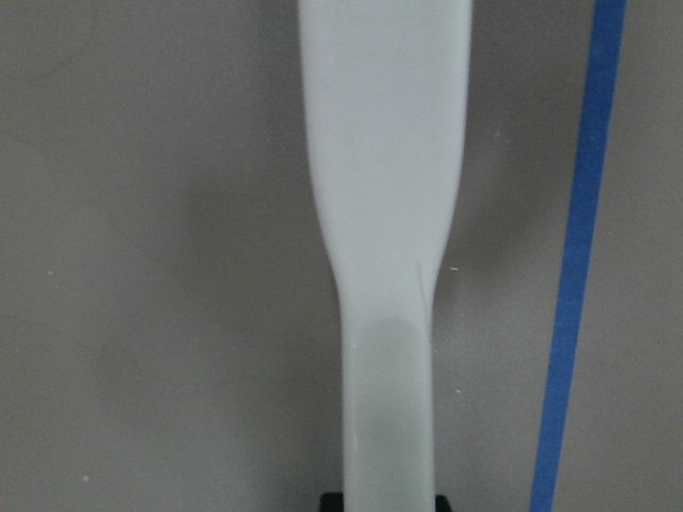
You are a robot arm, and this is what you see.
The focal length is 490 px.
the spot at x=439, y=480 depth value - 21.9 cm.
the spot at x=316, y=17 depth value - 10.4 cm.
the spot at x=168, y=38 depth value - 16.8 cm.
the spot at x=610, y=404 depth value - 20.4 cm.
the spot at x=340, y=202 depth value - 11.1 cm.
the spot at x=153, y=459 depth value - 22.3 cm.
